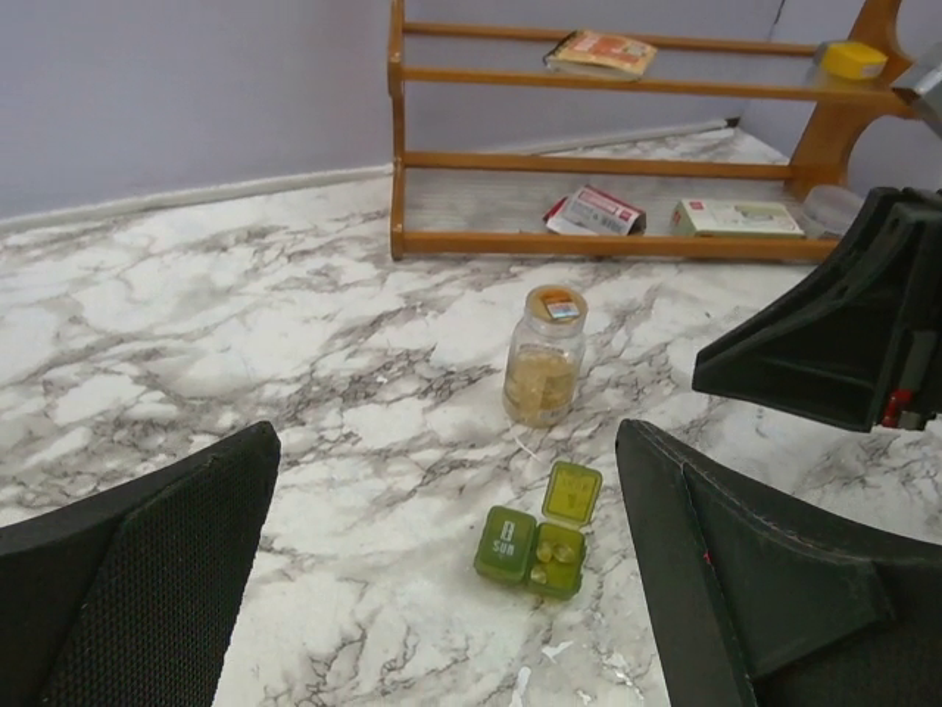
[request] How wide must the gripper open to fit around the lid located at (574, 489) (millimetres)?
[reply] 28 millimetres
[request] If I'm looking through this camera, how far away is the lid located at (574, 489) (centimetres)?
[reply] 32.8 centimetres
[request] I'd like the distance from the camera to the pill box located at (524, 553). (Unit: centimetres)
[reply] 32.0 centimetres
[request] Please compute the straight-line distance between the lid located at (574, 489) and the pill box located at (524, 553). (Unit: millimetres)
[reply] 45 millimetres
